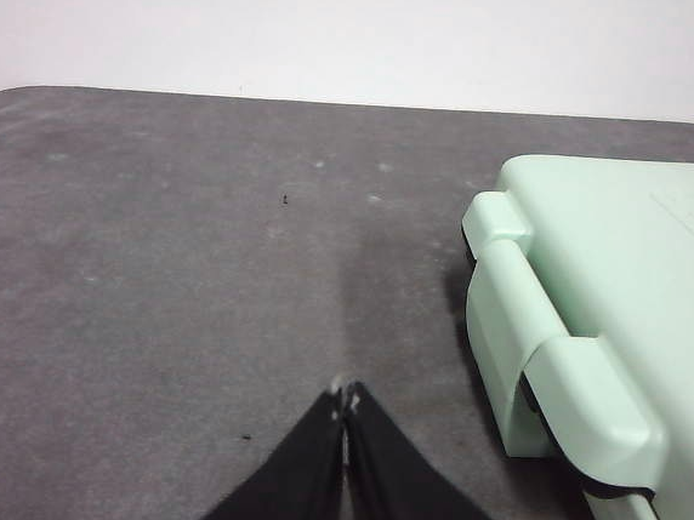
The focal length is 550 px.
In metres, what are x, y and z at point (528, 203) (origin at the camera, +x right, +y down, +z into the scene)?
(0.095, -0.030, 0.291)

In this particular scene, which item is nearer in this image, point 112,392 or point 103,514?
point 103,514

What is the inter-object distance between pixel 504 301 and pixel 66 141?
1.502 feet

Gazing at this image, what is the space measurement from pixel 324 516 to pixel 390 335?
235mm

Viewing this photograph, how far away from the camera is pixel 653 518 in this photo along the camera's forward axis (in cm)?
17.2

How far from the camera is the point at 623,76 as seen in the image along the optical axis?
2.267 feet

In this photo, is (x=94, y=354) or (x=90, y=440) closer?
(x=90, y=440)

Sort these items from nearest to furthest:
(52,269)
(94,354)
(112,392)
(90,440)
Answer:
(90,440)
(112,392)
(94,354)
(52,269)

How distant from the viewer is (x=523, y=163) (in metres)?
0.329

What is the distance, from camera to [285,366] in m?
0.296

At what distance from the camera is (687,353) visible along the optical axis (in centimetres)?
18.8

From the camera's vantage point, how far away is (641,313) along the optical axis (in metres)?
0.207

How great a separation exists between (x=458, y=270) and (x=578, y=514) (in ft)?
0.607

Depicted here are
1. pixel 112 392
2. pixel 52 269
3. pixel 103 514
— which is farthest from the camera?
pixel 52 269

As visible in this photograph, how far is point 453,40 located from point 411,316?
44.3 cm

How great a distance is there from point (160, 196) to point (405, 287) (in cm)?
21.7

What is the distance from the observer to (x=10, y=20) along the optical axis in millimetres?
622

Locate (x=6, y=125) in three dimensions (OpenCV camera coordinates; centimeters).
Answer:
(-33.8, -13.4, 55.1)

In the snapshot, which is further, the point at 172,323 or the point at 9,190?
the point at 9,190

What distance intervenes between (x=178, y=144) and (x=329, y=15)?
0.788 feet

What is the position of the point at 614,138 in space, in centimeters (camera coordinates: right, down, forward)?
(31.3, -14.2, 65.1)

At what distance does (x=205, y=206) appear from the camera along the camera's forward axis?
0.437 m

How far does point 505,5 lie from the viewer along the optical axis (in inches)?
25.17
